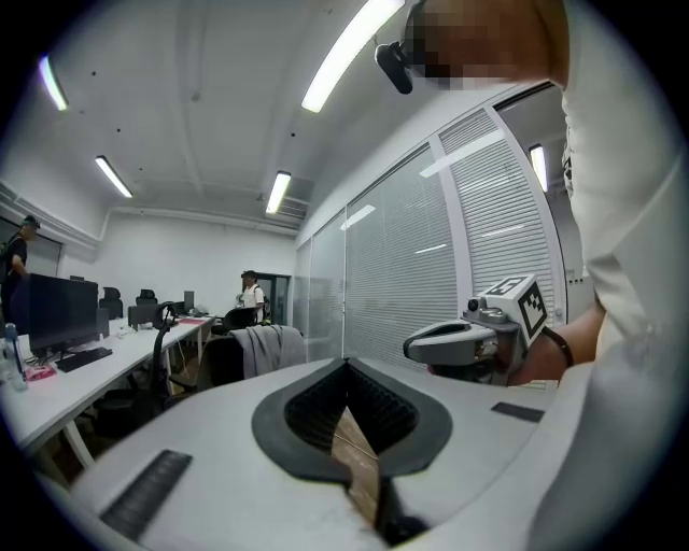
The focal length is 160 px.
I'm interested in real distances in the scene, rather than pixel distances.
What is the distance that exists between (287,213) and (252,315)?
135.60 inches

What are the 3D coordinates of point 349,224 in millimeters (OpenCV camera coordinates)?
(44, -672, 2033)

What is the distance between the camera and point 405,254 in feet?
4.112

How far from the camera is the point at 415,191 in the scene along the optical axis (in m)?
1.185

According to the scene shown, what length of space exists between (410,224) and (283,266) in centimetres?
393.7

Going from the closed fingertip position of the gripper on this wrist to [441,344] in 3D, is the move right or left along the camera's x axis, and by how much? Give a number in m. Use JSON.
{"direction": "right", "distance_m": 0.091}

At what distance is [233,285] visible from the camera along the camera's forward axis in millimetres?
3664

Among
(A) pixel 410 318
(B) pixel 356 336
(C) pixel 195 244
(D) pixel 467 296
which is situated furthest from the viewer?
(C) pixel 195 244

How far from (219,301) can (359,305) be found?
3.731 m

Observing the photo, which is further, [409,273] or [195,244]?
[195,244]

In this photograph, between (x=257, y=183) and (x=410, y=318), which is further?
(x=257, y=183)

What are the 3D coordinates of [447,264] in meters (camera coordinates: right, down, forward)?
(0.651, -0.079, 0.944)

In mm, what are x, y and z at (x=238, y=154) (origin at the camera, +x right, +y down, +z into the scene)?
(-2029, -2312, 2305)

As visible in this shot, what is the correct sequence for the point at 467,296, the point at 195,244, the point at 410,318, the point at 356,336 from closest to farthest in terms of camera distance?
the point at 467,296, the point at 410,318, the point at 356,336, the point at 195,244

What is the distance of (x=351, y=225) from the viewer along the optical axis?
6.528 feet

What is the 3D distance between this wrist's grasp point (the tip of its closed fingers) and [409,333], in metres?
1.192

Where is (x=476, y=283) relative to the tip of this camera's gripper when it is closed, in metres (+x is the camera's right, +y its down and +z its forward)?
(0.731, -0.013, 0.667)

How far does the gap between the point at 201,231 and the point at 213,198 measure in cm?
90.1

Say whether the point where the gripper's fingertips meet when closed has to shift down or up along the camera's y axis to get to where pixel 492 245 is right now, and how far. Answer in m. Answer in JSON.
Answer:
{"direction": "up", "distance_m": 0.221}

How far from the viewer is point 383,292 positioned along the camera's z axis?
1428mm

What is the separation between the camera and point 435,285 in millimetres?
1010

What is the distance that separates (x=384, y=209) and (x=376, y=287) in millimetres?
770

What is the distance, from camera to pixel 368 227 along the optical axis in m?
1.693

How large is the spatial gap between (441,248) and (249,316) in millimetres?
1412

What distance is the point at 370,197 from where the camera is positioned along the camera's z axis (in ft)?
5.542

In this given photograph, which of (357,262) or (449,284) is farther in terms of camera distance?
(357,262)

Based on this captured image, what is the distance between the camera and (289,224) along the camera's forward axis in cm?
419.0
